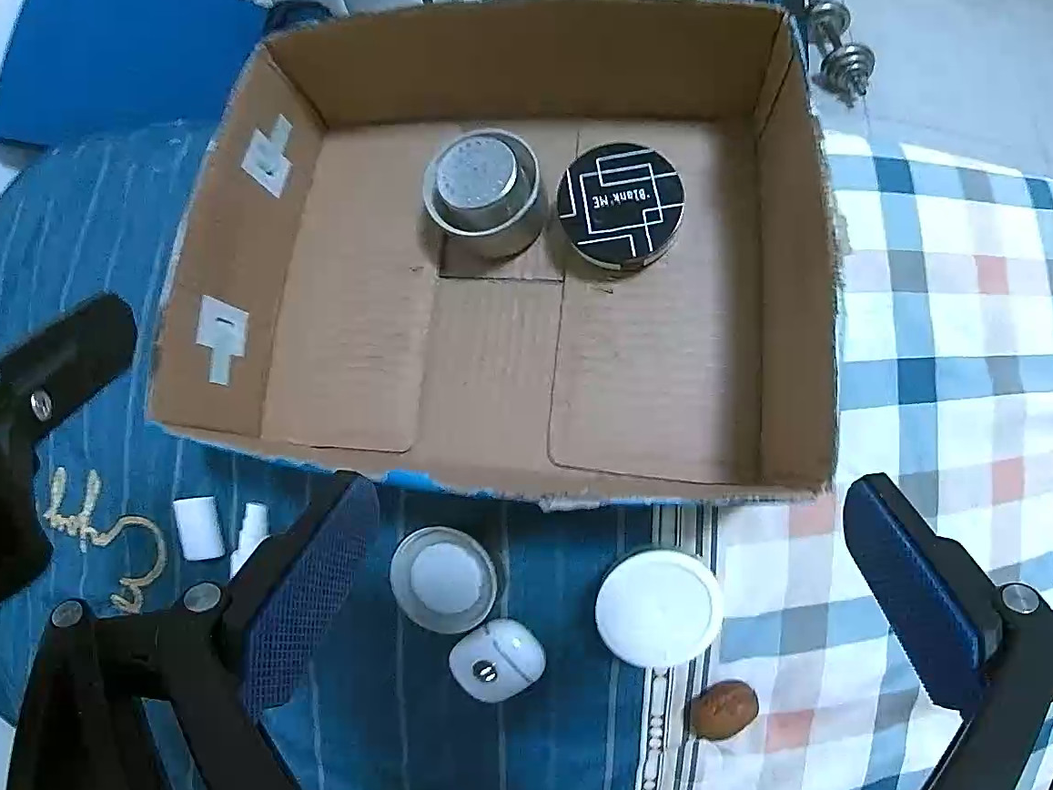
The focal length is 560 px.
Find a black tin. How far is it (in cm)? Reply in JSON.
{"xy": [621, 204], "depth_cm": 31.2}
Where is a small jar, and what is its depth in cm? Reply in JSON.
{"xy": [446, 579], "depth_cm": 27.5}
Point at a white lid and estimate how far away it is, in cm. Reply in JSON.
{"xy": [660, 606], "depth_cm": 25.6}
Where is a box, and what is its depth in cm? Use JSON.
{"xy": [514, 263], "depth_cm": 34.0}
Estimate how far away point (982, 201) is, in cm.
34.0
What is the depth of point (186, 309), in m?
0.25
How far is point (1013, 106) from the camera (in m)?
1.19
